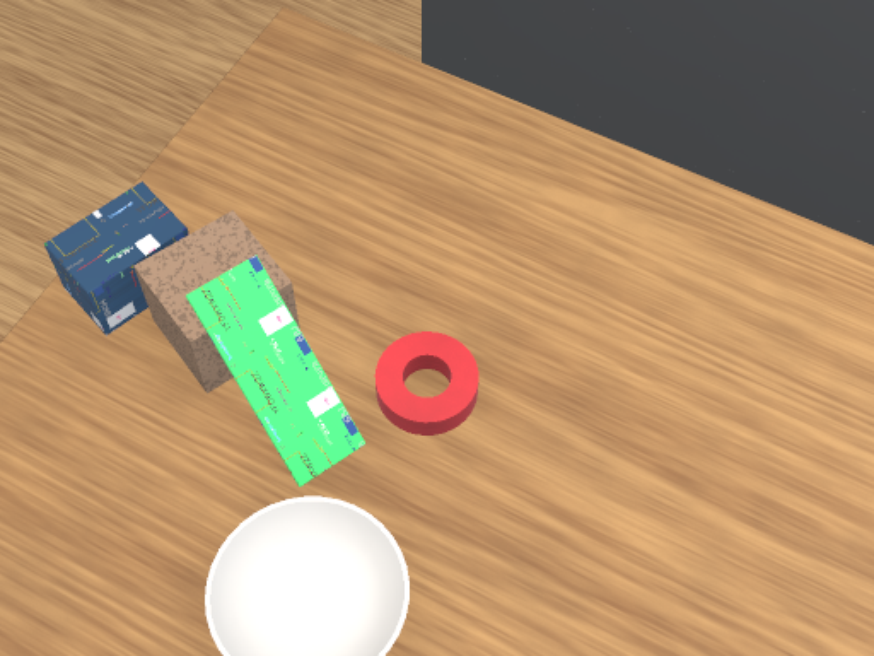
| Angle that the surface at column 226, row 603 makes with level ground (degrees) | 42 |
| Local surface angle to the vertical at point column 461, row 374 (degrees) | 90 |
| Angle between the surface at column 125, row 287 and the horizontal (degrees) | 90 |
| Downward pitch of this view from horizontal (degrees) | 59 |
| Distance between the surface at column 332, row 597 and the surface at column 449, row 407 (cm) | 14.2 |
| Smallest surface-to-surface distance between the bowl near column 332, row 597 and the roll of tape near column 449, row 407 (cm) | 6.8 |
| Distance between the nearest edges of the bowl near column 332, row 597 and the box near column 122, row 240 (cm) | 18.0 |
